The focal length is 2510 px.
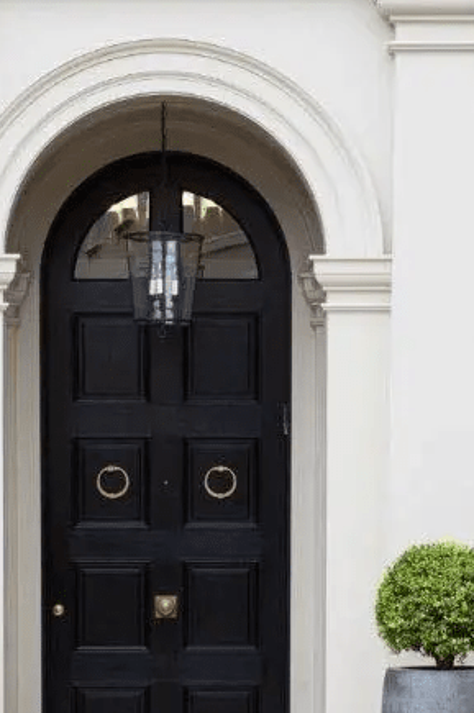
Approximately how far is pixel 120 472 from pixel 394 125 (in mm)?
2345

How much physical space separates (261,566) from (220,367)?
1.01 m

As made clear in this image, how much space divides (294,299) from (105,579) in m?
1.68

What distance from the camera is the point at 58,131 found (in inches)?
451

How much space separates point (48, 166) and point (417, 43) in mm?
2069

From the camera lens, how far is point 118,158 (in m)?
12.5

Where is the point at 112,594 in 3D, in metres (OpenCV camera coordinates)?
(-0.62, 1.18, 12.53)

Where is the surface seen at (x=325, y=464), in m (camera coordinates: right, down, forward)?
(0.41, 0.51, 11.80)

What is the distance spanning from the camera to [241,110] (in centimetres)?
1147

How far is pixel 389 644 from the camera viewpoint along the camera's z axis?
1081cm

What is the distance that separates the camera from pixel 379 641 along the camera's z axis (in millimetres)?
11418

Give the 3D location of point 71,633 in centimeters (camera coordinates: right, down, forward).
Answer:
(-82, 138, 1253)

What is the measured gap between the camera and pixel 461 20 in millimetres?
11364

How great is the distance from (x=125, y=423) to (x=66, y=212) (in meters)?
1.10

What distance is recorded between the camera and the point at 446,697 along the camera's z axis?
35.0 ft

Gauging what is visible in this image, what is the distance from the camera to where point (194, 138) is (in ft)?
41.1

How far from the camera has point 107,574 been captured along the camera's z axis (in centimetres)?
1252

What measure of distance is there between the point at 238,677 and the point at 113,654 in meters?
0.63
